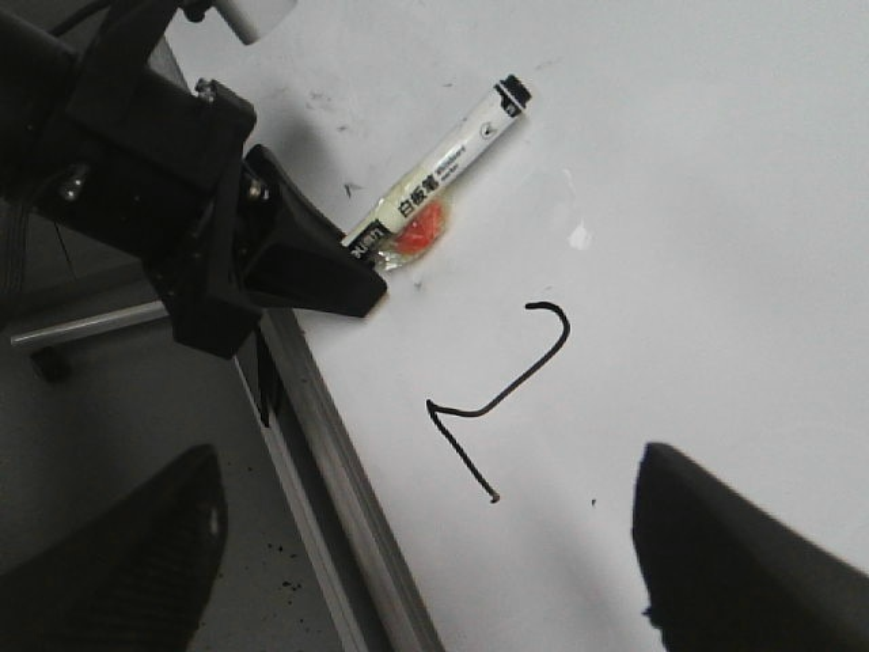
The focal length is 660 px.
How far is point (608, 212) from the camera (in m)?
0.249
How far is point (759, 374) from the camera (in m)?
0.212
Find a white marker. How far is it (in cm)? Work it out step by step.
Pixel: (498, 109)
Opposite edges: (351, 254), (522, 86)
Apparent size = sqrt((522 - 351)^2 + (254 - 86)^2) = 240 px
Physical size ≈ 9.8 cm
Depth = focal length * physical size / apparent size = 660 * 9.8 / 240 = 27.0 cm
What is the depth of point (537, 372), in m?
0.253
